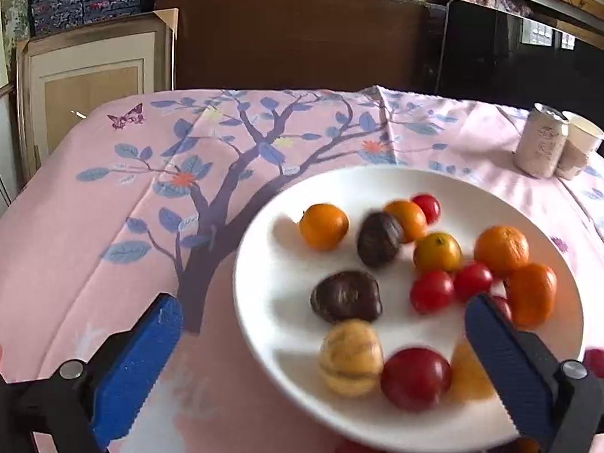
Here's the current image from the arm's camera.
The small red tomato seen at (416,377) is fixed in place. Closer to the camera or farther from it: which way does the white plate seen at (275,276) have to go to reach it? Closer.
Which way, left or right, should the white plate seen at (275,276) be dragged across the image to reach the yellow fruit seen at (438,250)? Right.
Is the orange fruit seen at (325,224) too wide for gripper fingers that max out at 7 cm? Answer yes or no. No.
Horizontal direction for moving the yellow fruit seen at (438,250) to the orange fruit seen at (325,224)? (left/right) Left.
From the small red tomato seen at (416,377), in which camera directions and by how much does the orange fruit seen at (325,224) lie? Left/right, up/down, forward/back please. Left 4.4 cm / up 7.0 cm / forward 10.2 cm.
which direction in depth does the yellow fruit seen at (438,250) travel to get to the small red tomato seen at (416,377): farther from the camera or closer to it? Closer.
In the displayed image, does the small red tomato seen at (416,377) lie down or up relative to the yellow fruit seen at (438,250)? Down.
